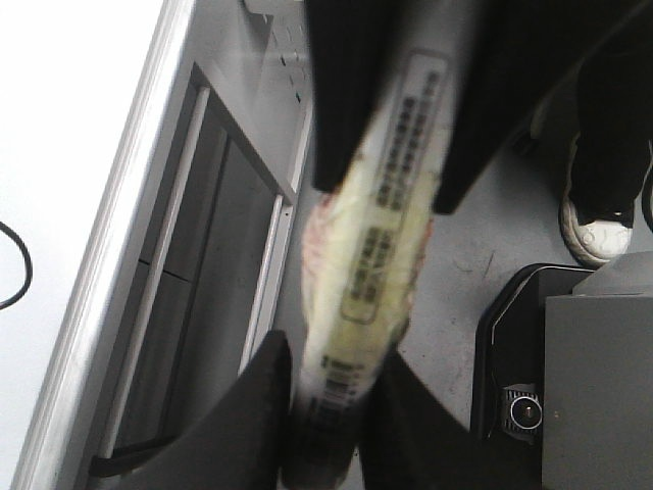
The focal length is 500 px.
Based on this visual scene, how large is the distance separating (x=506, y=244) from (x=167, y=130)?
89.1 centimetres

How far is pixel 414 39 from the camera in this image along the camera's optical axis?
6.4 centimetres

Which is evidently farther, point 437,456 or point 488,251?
point 488,251

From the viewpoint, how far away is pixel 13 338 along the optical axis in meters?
0.23

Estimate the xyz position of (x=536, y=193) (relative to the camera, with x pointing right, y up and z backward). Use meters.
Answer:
(0.439, 0.066, -1.062)

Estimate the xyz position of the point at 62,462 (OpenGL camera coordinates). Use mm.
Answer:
(-123, -111, -236)

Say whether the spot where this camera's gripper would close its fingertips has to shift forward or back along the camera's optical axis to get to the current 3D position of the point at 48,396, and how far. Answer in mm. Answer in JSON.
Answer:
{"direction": "forward", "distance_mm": 119}

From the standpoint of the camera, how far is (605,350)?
669mm

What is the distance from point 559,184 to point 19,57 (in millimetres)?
1032

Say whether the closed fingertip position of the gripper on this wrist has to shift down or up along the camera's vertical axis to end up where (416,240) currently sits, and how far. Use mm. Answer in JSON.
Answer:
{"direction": "up", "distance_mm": 31}

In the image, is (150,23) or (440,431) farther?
(150,23)

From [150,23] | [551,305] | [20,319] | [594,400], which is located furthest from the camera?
[551,305]

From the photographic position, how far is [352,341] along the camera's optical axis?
0.08 metres

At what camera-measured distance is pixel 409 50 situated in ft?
0.21

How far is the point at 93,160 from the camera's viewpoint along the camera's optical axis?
0.25 metres

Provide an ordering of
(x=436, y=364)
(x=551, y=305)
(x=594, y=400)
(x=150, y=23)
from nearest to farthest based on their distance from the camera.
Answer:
1. (x=150, y=23)
2. (x=594, y=400)
3. (x=551, y=305)
4. (x=436, y=364)

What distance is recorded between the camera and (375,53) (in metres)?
0.07

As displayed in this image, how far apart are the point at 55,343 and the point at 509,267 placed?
0.93m

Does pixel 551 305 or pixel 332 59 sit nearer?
pixel 332 59

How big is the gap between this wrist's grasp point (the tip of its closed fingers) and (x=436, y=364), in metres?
0.93

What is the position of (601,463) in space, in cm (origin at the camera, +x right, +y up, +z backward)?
(35.2, -30.6, -65.0)

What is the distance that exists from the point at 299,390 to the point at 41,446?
204mm

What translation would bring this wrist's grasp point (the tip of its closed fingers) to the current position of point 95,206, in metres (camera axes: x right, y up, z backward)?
(-0.115, 0.042, -0.135)

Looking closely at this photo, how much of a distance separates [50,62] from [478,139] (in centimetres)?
24.1

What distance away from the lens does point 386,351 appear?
0.08 meters

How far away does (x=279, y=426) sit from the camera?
0.09 metres

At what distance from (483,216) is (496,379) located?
33.6 centimetres
